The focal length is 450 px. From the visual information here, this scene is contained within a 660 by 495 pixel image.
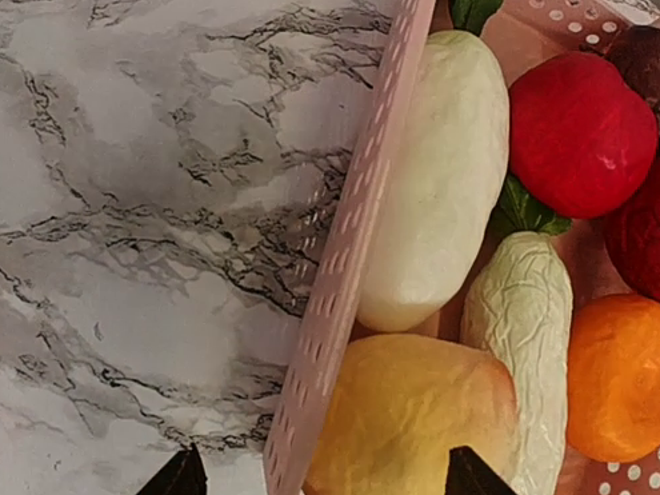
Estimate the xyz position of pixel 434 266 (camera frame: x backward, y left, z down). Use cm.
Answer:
(-15.2, -3.6, 0.6)

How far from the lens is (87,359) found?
0.168 meters

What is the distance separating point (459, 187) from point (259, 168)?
8.6 cm

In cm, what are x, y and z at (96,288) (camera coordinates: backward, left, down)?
(-17.2, 9.8, 1.8)

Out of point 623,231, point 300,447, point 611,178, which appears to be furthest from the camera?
point 623,231

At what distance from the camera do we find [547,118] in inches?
6.43

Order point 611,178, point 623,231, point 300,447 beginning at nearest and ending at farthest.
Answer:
point 300,447 < point 611,178 < point 623,231

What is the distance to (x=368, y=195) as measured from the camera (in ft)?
0.392

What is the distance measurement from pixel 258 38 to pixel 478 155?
0.118m

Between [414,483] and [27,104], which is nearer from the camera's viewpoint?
[414,483]

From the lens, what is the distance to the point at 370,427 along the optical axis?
123 millimetres

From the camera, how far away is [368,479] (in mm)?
119

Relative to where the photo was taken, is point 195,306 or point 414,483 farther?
point 195,306

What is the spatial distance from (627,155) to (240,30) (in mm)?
182

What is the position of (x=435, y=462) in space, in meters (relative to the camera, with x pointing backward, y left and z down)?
(-0.117, -0.030, 0.061)

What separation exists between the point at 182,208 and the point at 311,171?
59 millimetres

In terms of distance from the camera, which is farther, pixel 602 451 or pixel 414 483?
pixel 602 451

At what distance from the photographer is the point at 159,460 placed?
6.74 inches

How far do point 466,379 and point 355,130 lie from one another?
125 mm

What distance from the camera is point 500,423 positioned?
12.5 cm

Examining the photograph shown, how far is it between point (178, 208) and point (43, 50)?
0.108m

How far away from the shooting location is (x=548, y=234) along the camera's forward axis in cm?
18.4

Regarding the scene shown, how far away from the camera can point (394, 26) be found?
0.606 ft
